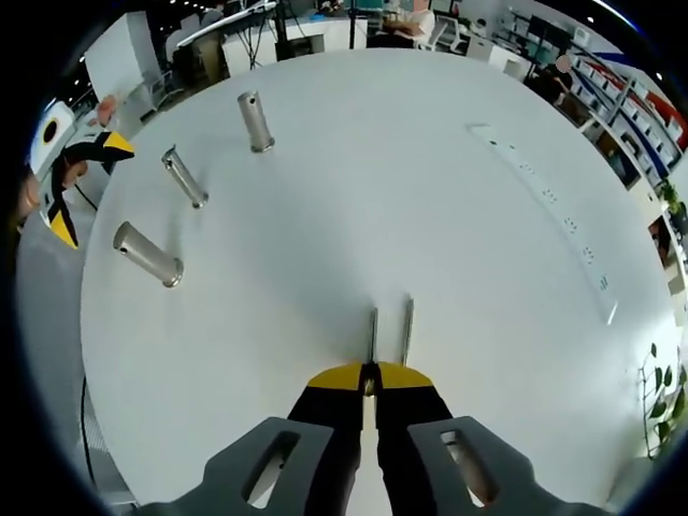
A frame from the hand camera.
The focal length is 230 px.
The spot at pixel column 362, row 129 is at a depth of 216 mm.
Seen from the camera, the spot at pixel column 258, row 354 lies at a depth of 124 mm.
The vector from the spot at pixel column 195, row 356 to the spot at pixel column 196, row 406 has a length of 38 mm.
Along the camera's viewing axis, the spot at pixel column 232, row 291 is 140 mm out.
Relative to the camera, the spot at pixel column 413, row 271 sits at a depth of 150 mm.
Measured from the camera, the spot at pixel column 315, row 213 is 167 mm away.
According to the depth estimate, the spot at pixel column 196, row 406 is 103 mm from the camera.
